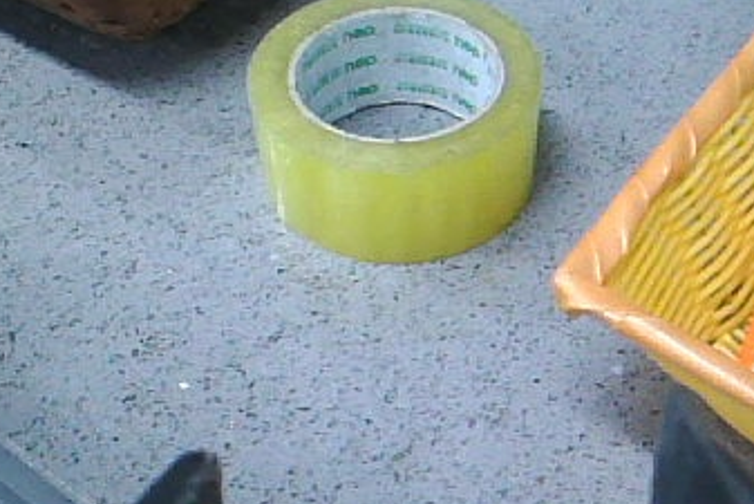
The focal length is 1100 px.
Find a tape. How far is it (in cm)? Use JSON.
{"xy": [412, 198], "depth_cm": 38.8}
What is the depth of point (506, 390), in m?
0.370
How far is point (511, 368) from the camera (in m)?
0.376
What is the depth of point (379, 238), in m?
0.403
